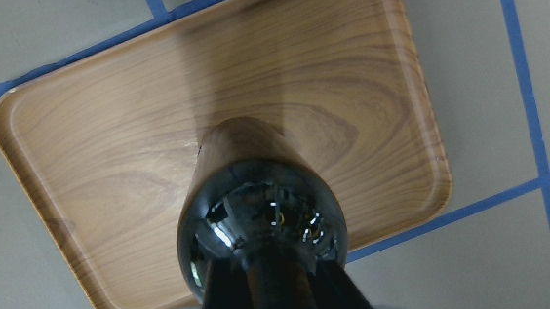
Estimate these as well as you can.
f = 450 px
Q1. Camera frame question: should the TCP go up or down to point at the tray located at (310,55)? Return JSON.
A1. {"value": "up"}

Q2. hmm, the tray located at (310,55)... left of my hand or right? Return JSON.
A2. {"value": "right"}

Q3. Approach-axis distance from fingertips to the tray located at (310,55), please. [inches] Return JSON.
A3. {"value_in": 7.5}

